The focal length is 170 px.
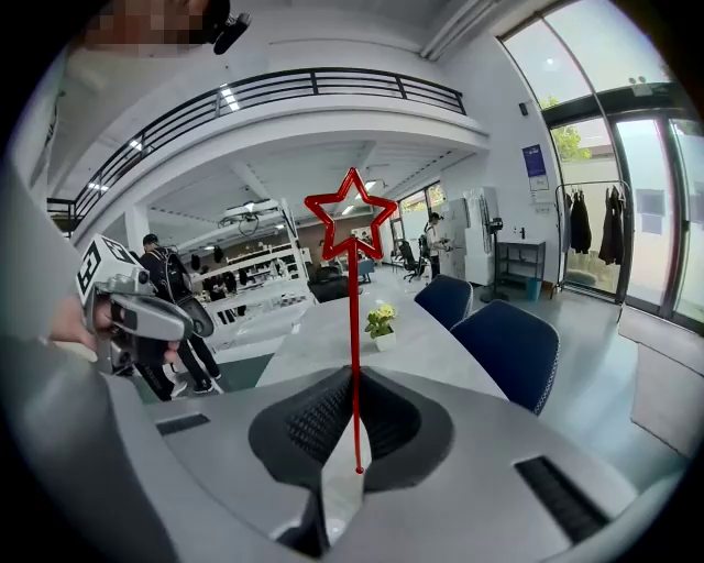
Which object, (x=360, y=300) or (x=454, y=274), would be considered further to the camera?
(x=454, y=274)

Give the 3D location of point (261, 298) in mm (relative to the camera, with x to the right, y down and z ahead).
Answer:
(-1141, 185, 1868)

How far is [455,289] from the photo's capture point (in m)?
0.779

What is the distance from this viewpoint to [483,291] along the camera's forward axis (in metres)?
2.495

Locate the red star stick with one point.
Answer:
(353, 319)

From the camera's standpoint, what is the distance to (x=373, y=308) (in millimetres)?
936

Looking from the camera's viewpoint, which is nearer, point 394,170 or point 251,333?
point 251,333

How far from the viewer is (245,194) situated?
3.006 meters

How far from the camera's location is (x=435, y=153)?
296.1 cm

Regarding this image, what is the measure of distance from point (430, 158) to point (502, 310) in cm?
438.3

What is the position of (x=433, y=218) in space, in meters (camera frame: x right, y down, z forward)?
(1.787, -1.467, 3.369)

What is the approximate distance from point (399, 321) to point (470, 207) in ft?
11.052

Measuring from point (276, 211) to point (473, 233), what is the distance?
330.6cm

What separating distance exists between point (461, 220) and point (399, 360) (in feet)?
11.720

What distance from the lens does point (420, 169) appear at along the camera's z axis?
3912 millimetres

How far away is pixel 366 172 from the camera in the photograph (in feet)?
10.788

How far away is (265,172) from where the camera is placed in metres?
2.481

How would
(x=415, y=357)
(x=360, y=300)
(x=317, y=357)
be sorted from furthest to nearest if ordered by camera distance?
1. (x=360, y=300)
2. (x=317, y=357)
3. (x=415, y=357)
